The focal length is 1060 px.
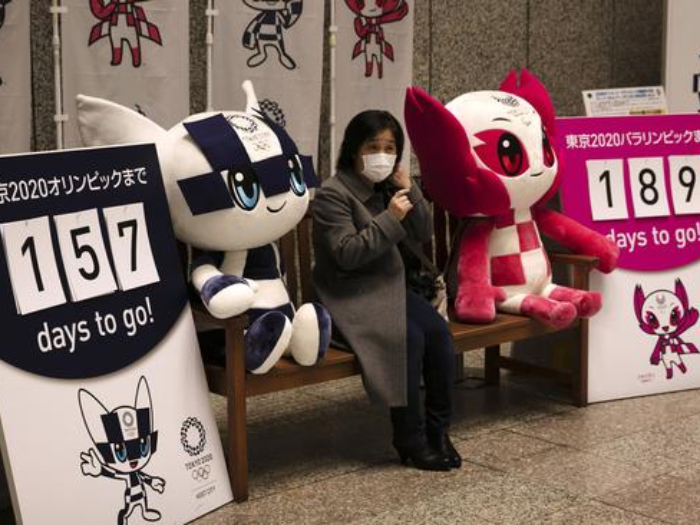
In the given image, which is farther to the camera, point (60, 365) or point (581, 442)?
point (581, 442)

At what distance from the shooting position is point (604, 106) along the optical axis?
15.5 ft

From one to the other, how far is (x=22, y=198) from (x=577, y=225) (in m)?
2.13

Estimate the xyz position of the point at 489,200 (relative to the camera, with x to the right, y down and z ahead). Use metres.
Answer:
(0.49, -0.22, 3.68)

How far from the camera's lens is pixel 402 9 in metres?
5.22

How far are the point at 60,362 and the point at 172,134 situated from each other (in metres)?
0.78

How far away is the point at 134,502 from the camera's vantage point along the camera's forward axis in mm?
2715

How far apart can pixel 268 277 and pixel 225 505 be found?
0.68 meters

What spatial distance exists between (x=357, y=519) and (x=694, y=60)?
421cm

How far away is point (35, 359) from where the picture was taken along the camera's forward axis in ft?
8.43

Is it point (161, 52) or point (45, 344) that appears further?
point (161, 52)

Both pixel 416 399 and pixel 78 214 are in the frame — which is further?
pixel 416 399

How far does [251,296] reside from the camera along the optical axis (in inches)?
115

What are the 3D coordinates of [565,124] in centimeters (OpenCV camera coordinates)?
(83, -53, 405)

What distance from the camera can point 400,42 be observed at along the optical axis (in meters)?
5.23

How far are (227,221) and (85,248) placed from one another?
0.44 meters

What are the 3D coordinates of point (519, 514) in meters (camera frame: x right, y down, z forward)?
(0.47, 0.69, 2.91)

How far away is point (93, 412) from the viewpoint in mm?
2668

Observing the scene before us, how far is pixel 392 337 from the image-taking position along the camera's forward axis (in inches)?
127

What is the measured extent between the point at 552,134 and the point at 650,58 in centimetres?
338

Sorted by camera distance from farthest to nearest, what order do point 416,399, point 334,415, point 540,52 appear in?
point 540,52 → point 334,415 → point 416,399

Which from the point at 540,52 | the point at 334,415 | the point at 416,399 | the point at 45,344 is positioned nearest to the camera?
the point at 45,344

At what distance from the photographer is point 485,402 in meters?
4.09
